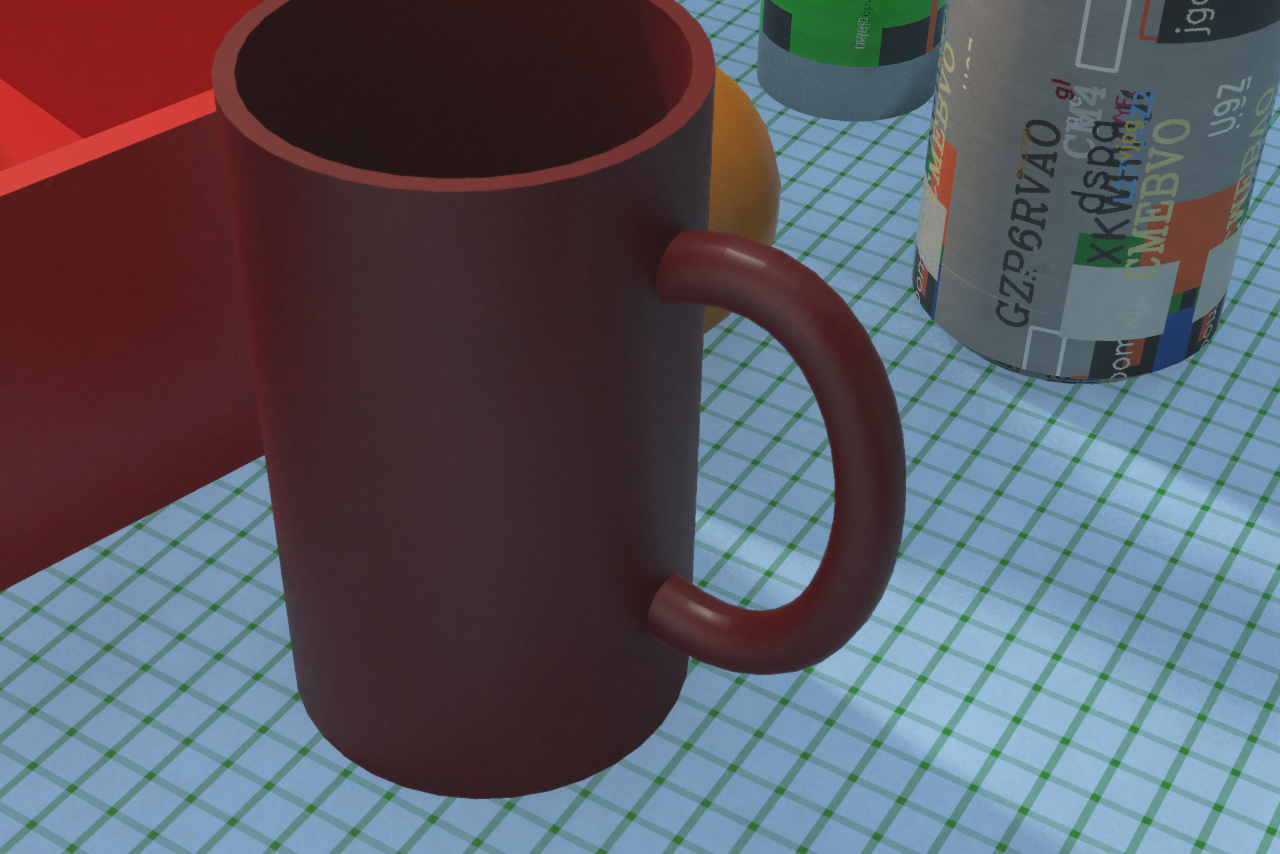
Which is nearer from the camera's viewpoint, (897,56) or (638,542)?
(638,542)

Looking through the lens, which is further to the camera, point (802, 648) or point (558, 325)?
point (802, 648)

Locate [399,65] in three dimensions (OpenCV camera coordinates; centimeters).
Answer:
(-3.6, -5.5, 29.1)

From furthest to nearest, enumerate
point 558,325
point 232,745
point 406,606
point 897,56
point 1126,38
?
point 897,56 → point 1126,38 → point 232,745 → point 406,606 → point 558,325

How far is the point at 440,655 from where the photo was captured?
0.284 meters

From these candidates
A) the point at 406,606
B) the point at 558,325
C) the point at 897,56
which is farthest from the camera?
the point at 897,56

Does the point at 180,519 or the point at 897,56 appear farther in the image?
the point at 897,56

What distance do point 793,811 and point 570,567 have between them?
0.059 m

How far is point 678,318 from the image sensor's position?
26.6 cm

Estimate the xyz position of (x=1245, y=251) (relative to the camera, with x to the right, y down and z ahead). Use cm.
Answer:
(13.5, -3.9, 42.9)

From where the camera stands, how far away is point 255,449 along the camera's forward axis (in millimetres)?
366

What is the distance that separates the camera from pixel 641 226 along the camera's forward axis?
0.813 feet

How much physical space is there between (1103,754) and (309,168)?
163mm

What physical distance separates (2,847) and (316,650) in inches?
2.21

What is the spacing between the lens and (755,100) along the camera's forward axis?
1.569 ft

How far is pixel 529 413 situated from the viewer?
0.256 meters

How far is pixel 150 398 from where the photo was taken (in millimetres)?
341

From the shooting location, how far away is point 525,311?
0.806 feet

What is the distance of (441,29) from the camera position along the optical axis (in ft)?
0.950

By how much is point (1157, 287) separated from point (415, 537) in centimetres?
17.0

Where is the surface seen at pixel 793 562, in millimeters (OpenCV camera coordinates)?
(28, 25, 347)

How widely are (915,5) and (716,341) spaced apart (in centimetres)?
11.1

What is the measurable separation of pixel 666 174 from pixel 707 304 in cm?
1.9
